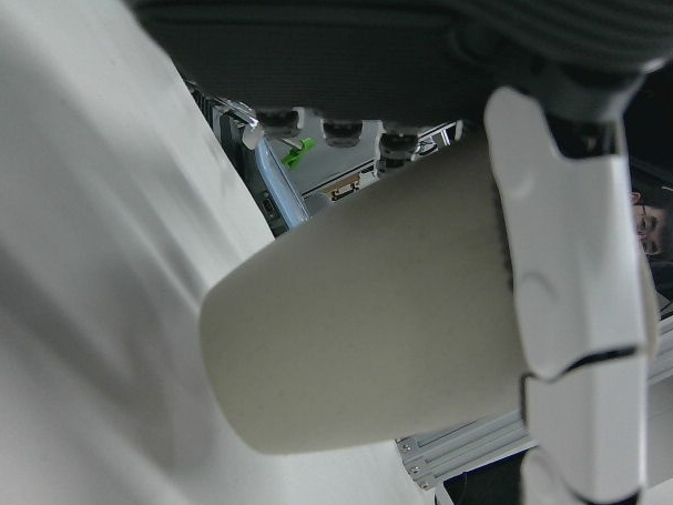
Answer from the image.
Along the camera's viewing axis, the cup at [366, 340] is 109mm out.
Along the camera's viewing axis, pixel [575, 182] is 71mm out.
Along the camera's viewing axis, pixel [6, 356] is 102mm out.
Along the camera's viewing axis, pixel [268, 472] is 204mm out.
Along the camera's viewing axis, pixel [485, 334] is 102mm out.
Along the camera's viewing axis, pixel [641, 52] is 61mm out.
